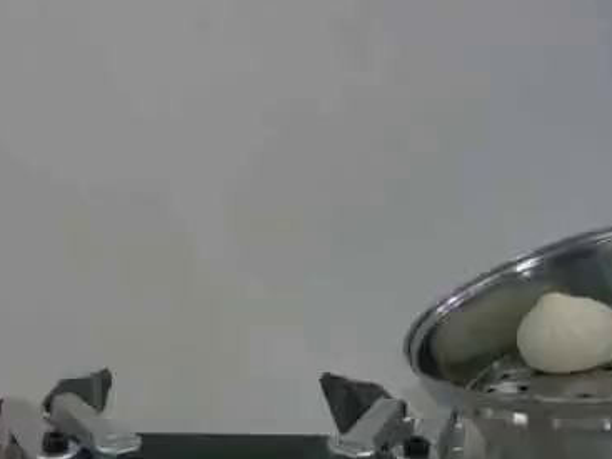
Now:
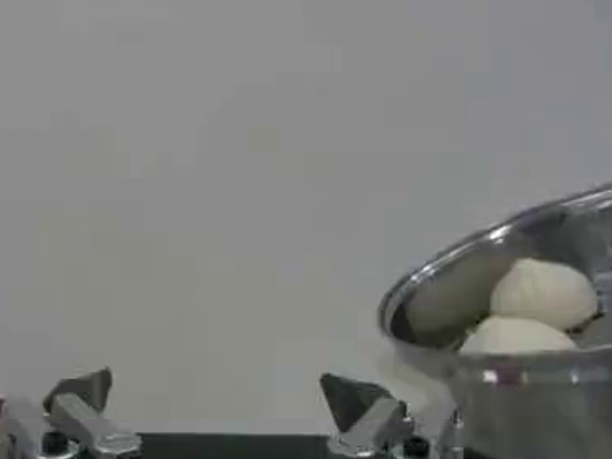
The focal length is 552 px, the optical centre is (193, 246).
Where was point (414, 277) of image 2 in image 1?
[440, 309]
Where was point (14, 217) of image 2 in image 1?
[41, 239]
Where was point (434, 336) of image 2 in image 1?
[460, 368]
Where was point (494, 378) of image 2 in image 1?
[524, 420]
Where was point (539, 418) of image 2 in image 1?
out of view
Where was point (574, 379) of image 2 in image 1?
[607, 426]
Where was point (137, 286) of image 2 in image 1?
[160, 308]
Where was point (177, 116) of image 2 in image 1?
[203, 142]
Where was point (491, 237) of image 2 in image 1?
[517, 270]
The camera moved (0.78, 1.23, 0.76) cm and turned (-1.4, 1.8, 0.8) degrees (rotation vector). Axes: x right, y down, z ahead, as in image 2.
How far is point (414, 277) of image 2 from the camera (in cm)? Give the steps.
Match in image 1: (440, 309)
Lens distortion: small
Without the rotation = (440, 309) rotated by (1.4, -1.8, -0.8) degrees = (420, 291)
Parallax in y = 291 - 277 = 14 px
Pixels from centre = 291 - 246 = 45 px
Depth = (focal length * move down - pixels from centre * move ahead) / parallax = (552 * 1.23 - 45 * 0.76) / 14 = (678.96 - 34.2) / 14 = 644.76 / 14 = 46.1 cm
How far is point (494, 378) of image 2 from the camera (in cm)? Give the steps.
Match in image 1: (524, 420)
Lens distortion: small
Without the rotation = (524, 420) rotated by (1.4, -1.8, -0.8) degrees = (501, 398)
Parallax in y = 398 - 378 = 20 px
Pixels from centre = 398 - 246 = 152 px
Depth = (focal length * move down - pixels from centre * move ahead) / parallax = (552 * 1.23 - 152 * 0.76) / 20 = (678.96 - 115.52) / 20 = 563.44 / 20 = 28.2 cm
